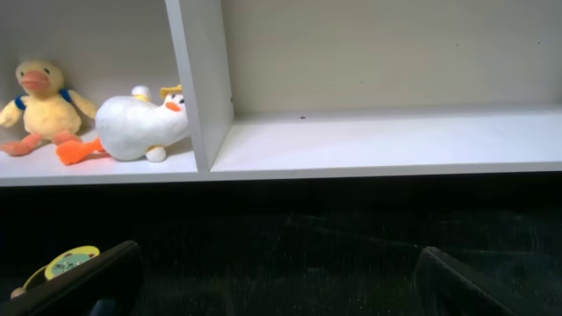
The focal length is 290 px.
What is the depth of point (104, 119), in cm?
32.5
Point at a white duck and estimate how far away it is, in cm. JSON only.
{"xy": [136, 127], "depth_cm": 32.3}
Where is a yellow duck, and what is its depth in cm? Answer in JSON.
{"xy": [39, 100], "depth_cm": 38.2}
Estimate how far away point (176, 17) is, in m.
0.263
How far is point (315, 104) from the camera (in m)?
0.452
